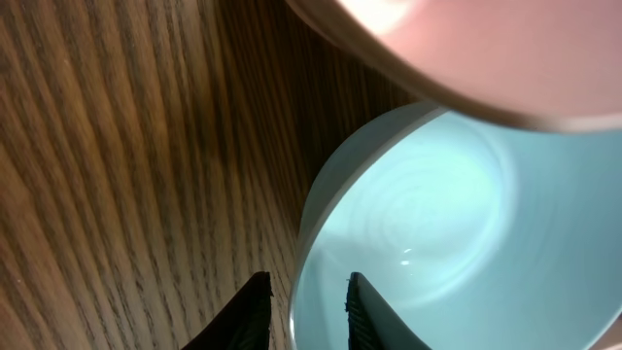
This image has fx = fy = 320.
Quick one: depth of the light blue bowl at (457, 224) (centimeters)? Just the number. 13.9
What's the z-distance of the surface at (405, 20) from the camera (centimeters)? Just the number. 10.4
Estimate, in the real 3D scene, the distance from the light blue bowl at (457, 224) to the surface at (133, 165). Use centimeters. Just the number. 13.1
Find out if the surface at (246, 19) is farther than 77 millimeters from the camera yep
